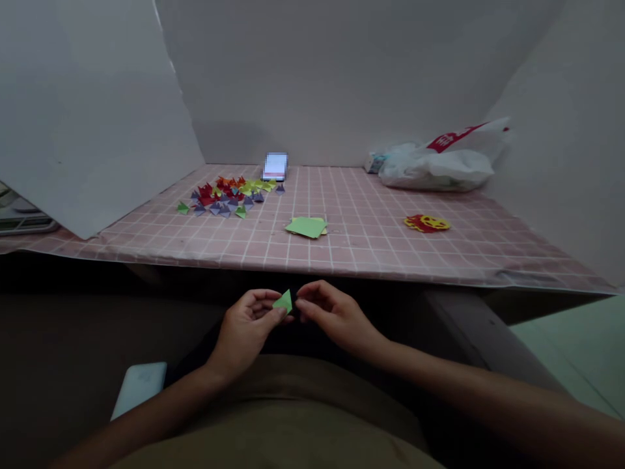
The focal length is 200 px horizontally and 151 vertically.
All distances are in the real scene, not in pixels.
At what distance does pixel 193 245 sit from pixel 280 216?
0.701 feet

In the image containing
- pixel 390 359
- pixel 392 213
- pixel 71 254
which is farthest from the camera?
pixel 392 213

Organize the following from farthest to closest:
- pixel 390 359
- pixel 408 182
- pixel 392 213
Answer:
pixel 408 182
pixel 392 213
pixel 390 359

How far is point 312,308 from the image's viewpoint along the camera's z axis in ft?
0.872

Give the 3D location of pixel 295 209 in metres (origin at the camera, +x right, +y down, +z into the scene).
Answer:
(-0.045, -0.085, 0.520)

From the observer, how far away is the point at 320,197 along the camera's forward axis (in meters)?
0.587

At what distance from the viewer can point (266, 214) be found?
19.18 inches

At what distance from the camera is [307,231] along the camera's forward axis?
16.82 inches

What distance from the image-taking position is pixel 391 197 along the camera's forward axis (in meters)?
0.628

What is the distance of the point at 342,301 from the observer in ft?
0.867

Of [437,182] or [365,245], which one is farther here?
[437,182]

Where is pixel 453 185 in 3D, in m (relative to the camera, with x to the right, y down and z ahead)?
(0.400, -0.186, 0.674)

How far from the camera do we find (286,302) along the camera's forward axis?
289mm

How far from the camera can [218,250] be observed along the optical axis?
1.187ft

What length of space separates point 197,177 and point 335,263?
23.71 inches

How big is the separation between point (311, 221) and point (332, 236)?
0.070 meters

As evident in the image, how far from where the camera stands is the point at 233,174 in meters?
0.685

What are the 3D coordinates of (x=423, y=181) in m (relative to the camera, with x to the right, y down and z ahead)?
(0.299, -0.195, 0.632)

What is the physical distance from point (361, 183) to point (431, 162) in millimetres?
184

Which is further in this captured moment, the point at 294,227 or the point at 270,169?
the point at 270,169

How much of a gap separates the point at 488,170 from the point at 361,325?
604 mm

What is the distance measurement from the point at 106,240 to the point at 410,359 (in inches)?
22.09

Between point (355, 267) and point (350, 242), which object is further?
point (350, 242)
